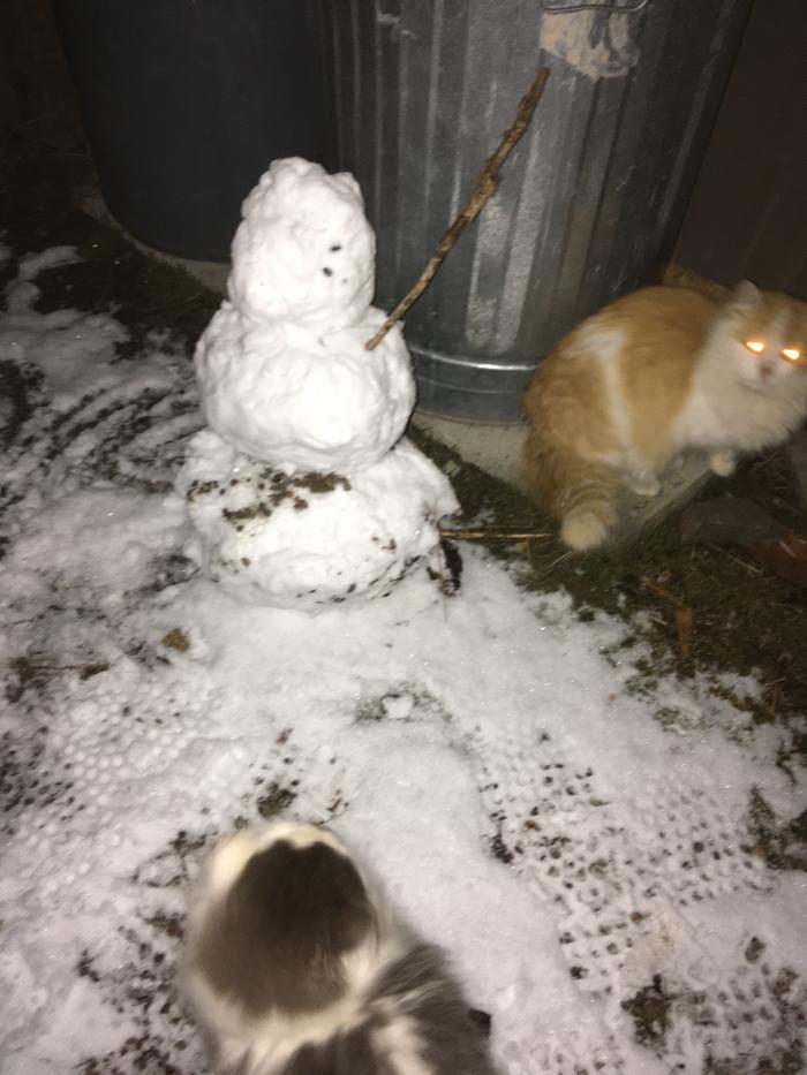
Q1. Check the length of the snowman.
A1. Around 57.0 cm

